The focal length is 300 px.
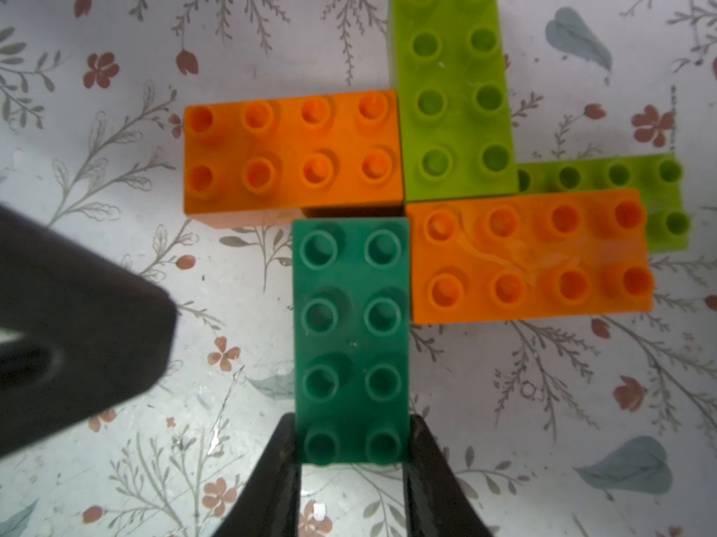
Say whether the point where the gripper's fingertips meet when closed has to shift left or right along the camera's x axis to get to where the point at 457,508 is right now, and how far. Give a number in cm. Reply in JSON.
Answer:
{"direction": "right", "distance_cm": 2.1}

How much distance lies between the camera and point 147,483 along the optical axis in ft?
0.386

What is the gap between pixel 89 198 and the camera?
0.126 meters

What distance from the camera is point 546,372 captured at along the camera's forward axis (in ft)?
0.388

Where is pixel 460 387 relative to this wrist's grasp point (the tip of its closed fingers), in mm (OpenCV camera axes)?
(41, -6, 22)

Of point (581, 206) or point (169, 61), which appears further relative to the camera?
point (169, 61)

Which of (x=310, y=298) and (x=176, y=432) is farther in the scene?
(x=176, y=432)

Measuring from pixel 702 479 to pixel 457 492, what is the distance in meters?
0.120

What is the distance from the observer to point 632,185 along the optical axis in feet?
0.331

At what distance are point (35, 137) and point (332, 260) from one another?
0.498 feet

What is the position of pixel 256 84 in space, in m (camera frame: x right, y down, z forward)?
(-0.045, -0.075, 0.129)

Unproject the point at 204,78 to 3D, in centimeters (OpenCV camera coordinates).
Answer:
(-6.8, -7.8, 12.9)

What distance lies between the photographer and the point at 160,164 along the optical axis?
127 mm

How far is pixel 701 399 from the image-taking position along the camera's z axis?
0.384 ft

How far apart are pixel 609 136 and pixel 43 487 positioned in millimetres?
264

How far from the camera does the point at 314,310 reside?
0.279 feet

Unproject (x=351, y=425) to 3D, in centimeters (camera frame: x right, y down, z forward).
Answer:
(-0.2, 4.1, 8.5)

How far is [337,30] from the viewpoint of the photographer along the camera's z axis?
5.12 inches

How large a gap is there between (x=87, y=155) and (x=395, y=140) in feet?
0.440

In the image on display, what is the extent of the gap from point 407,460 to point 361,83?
132mm

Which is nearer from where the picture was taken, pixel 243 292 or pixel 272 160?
pixel 272 160

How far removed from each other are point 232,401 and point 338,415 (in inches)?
2.27

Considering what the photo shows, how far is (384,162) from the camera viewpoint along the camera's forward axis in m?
0.091

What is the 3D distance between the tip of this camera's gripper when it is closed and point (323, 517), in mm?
47

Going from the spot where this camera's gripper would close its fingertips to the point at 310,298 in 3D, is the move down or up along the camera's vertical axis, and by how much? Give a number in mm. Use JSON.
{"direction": "up", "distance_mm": 41}
